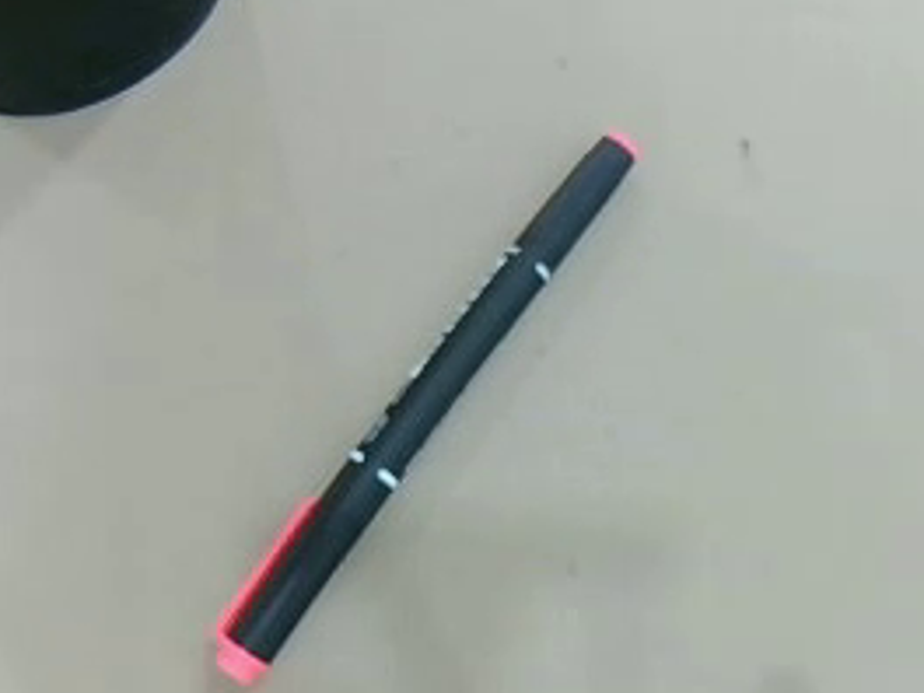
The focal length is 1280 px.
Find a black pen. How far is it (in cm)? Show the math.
Location: (323, 530)
Edges: (225, 667), (612, 135)
Span in pixels = √((612 − 225)² + (667 − 135)²) = 658 px
Physical span ≈ 13.0 cm
Depth = focal length × physical span / span in pixels = 1280 × 13.0 / 658 = 25.3 cm
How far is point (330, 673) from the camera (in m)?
0.24
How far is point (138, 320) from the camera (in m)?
0.24
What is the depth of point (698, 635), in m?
0.25
